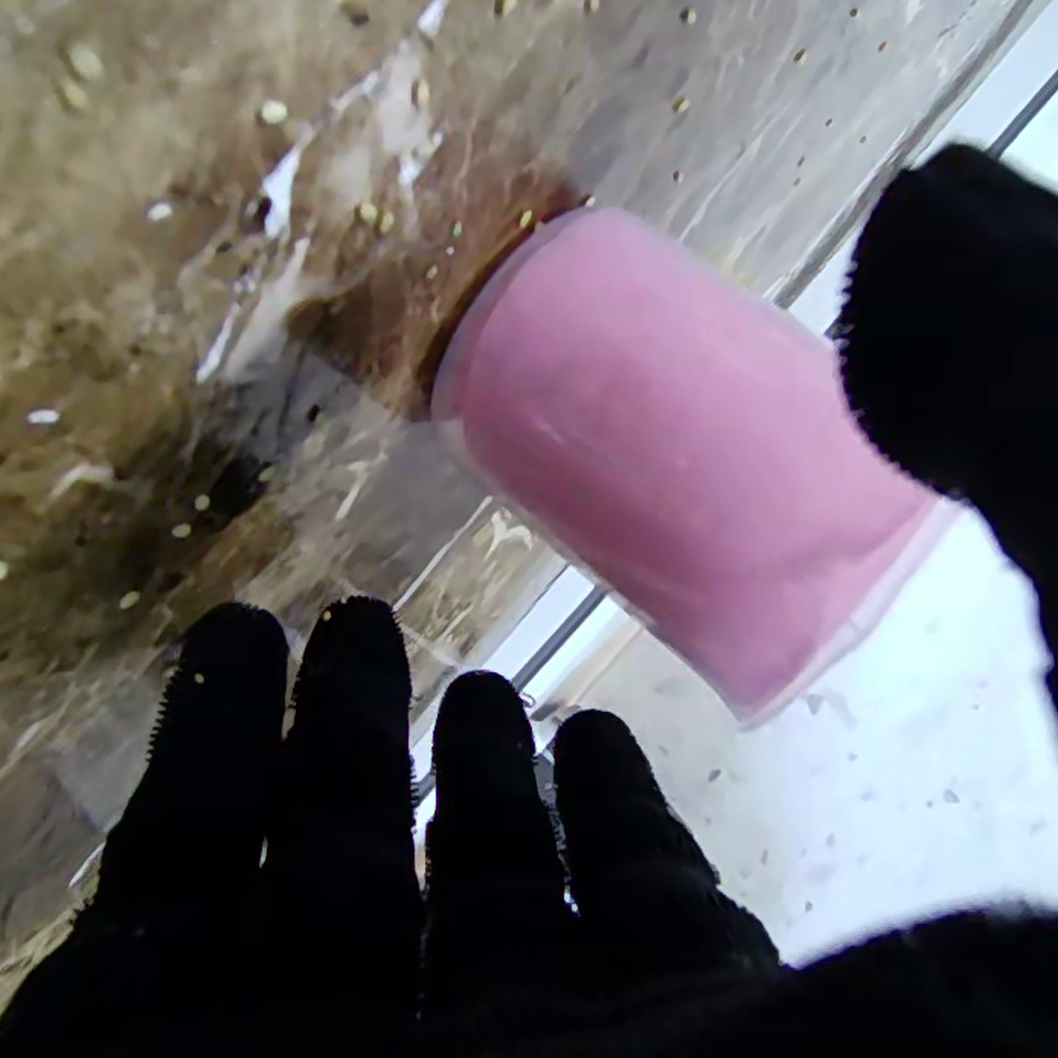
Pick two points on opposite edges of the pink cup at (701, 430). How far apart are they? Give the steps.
True size ≈ 5.6 cm
Opposite edges: (575, 566), (800, 324)
Apparent size = √((800 − 575)² + (566 − 324)²) = 330 px
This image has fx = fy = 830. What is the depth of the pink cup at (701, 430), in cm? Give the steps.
Depth = focal length × true size / apparent size = 830 × 5.6 / 330 = 14.1 cm
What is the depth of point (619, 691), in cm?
50.3
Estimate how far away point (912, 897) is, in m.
0.454
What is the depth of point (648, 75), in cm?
14.8
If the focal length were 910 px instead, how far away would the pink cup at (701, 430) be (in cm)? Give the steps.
Depth = focal length × true size / apparent size = 910 × 5.6 / 330 = 15.4 cm
